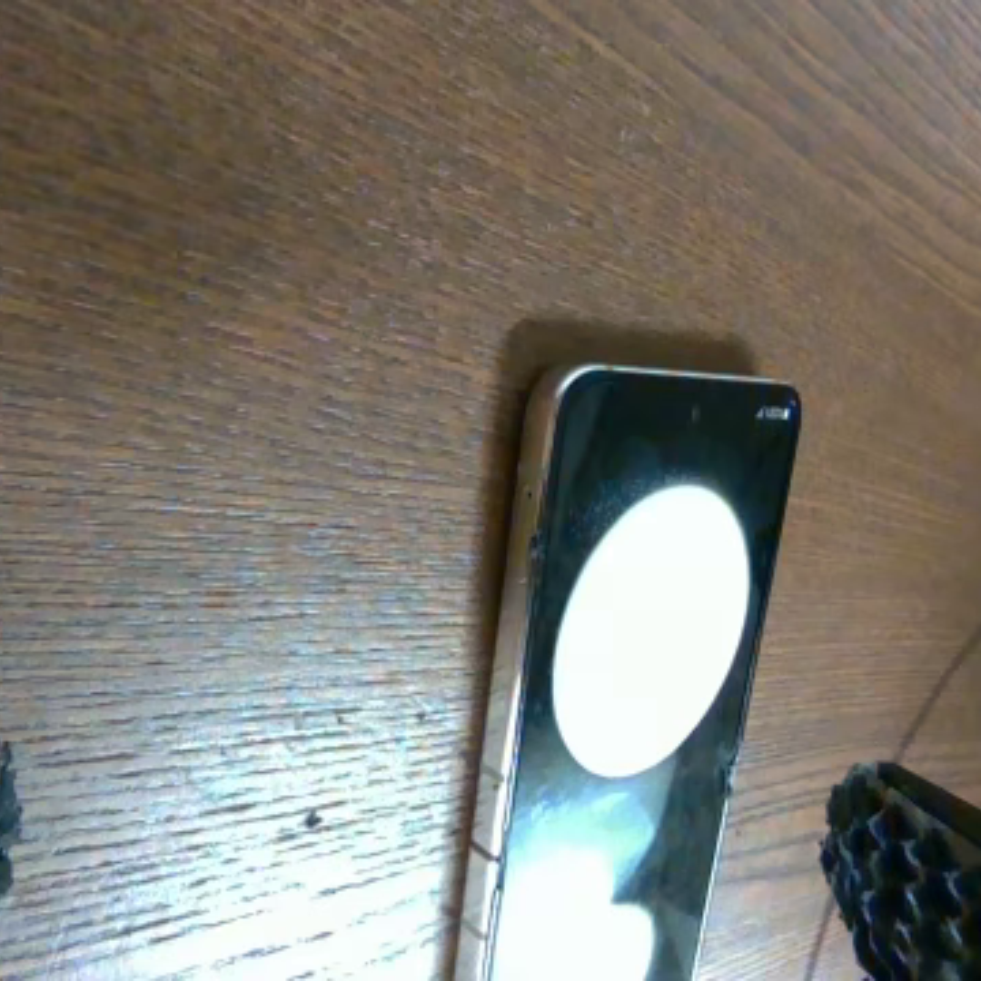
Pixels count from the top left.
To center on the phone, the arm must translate right.
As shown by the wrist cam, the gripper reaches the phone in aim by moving up.
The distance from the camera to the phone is 15.2 centimeters.
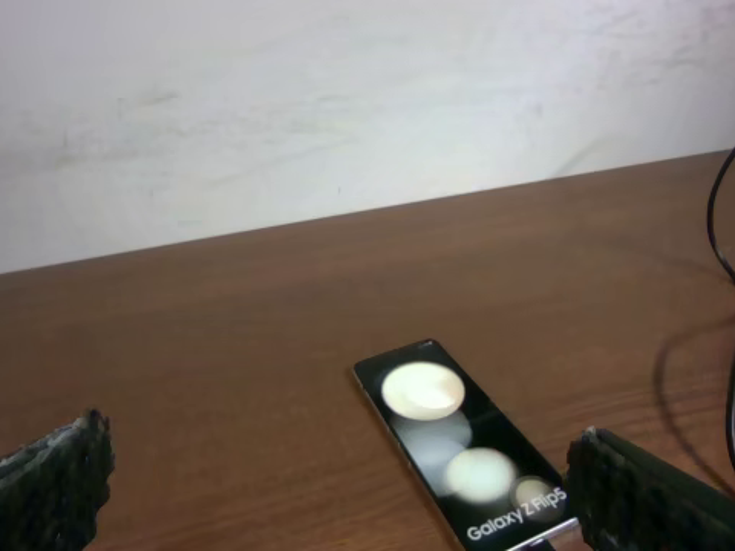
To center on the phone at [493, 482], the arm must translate right.
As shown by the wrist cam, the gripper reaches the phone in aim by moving down.
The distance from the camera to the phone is 27.7 centimeters.
